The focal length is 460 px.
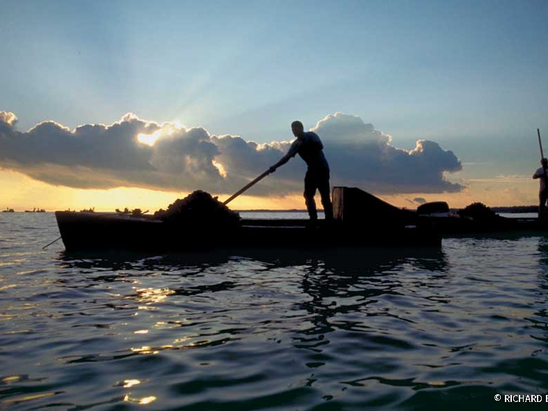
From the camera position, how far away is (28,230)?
29.6m

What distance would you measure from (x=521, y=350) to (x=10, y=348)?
473 cm

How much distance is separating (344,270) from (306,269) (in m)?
0.78

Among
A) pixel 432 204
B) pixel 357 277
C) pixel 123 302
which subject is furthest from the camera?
pixel 432 204

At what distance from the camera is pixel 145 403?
9.98ft

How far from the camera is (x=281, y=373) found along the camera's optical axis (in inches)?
141

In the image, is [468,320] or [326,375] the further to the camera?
[468,320]

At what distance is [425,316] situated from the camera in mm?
5477

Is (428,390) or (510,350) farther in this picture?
(510,350)

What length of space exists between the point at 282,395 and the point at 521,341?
2.67 meters

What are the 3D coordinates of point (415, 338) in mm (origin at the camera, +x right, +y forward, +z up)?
(1396, 4530, -1311)

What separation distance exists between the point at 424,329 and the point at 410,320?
43 centimetres

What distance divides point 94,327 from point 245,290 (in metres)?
2.62

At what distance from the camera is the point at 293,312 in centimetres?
561

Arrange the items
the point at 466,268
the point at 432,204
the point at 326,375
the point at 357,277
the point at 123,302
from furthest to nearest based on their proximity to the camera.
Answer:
the point at 432,204, the point at 466,268, the point at 357,277, the point at 123,302, the point at 326,375

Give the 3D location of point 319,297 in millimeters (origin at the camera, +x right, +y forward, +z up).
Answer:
(653, 6573, -1317)

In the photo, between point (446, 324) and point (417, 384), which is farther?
point (446, 324)

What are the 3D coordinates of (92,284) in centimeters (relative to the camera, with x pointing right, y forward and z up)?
(-306, 771, -134)

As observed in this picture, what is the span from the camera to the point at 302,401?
3.06 meters

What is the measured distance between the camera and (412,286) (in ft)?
24.7

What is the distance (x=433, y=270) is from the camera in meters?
9.51

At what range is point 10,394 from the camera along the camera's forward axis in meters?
3.20

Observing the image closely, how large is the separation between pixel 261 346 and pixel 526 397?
2.14 m
